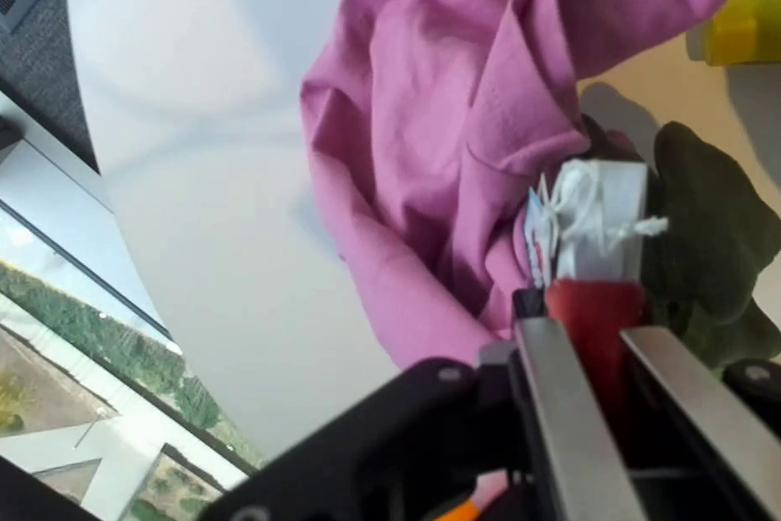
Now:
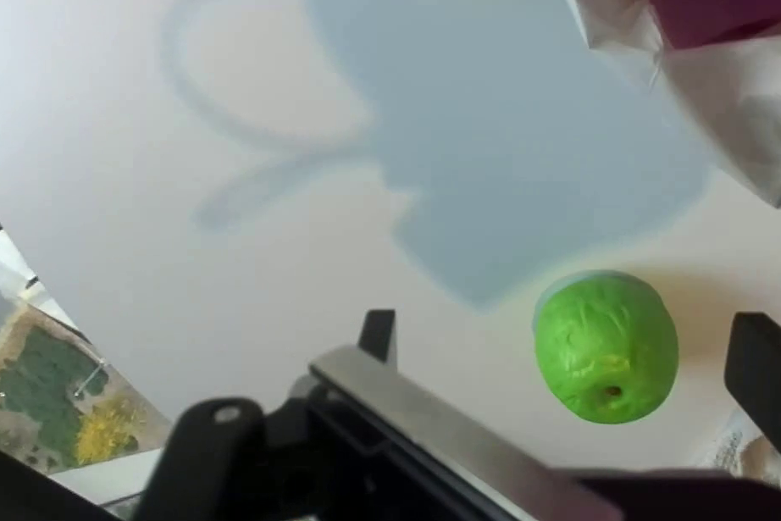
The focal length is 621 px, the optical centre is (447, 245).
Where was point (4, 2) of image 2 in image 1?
[195, 26]
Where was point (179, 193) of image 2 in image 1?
[322, 223]
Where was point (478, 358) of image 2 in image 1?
hidden
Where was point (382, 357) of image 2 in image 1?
on the gripper
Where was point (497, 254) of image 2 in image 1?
hidden
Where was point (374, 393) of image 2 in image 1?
on the gripper
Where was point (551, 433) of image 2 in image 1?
hidden
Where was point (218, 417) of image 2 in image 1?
on the gripper
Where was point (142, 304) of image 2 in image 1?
[249, 321]
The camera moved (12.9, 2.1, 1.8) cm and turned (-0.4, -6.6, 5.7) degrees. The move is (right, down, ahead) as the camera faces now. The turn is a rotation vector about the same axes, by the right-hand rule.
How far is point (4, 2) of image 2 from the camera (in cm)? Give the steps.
In image 1: (195, 26)
Lens distortion: small
Corrected for the turn = (195, 26) rotated by (0.4, 6.6, -5.7) degrees = (255, 52)
Shift in x = 255 - 4 = 251 px
Pixels from centre = 255 - 447 = -192 px
Depth = (focal length * move right - pixels from centre * move ahead) / shift = (621 * 12.9 - (-192) * 1.8) / 251 = (8010.9 - (-345.6)) / 251 = 8356.5 / 251 = 33.3 cm
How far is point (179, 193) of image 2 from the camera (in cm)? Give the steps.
In image 1: (322, 223)
Lens distortion: small
Corrected for the turn = (322, 223) rotated by (0.4, 6.6, -5.7) degrees = (393, 228)
Shift in x = 393 - 179 = 214 px
Pixels from centre = 393 - 447 = -54 px
Depth = (focal length * move right - pixels from centre * move ahead) / shift = (621 * 12.9 - (-54) * 1.8) / 214 = (8010.9 - (-97.2)) / 214 = 8108.1 / 214 = 37.9 cm
